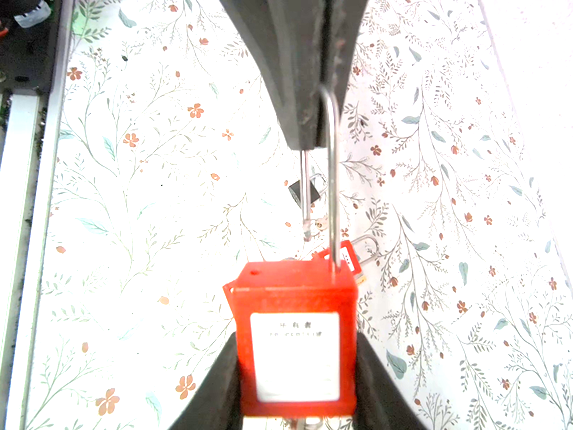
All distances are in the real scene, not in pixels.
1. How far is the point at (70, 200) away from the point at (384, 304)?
About 36.2 centimetres.
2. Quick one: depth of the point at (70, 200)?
About 25.0 centimetres.
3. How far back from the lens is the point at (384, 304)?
About 30.0 centimetres.
